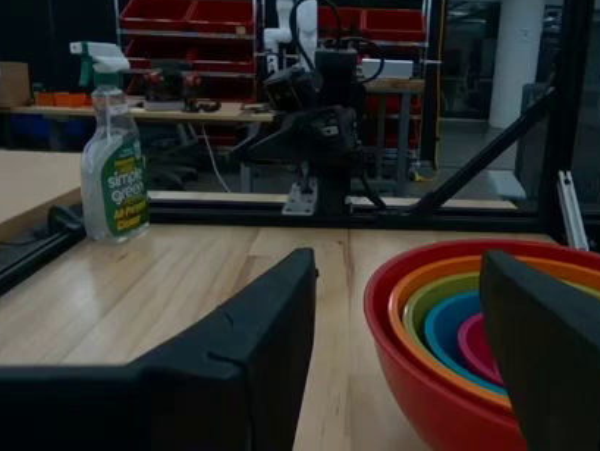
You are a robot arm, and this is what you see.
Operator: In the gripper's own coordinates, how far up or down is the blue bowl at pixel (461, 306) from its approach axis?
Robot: Approximately 16.5 centimetres down.
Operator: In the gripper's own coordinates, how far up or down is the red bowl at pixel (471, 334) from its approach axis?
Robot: The TCP, moving up or down in the gripper's own frame to center on the red bowl at pixel (471, 334), needs to go 17.5 centimetres down.
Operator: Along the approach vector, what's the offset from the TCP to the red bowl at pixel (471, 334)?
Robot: Approximately 21.3 centimetres.
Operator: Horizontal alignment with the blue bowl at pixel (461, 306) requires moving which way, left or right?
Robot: Going by the photo, right.
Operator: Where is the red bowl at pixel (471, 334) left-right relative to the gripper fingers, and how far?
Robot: 7.1 centimetres to the right to line up with the red bowl at pixel (471, 334).
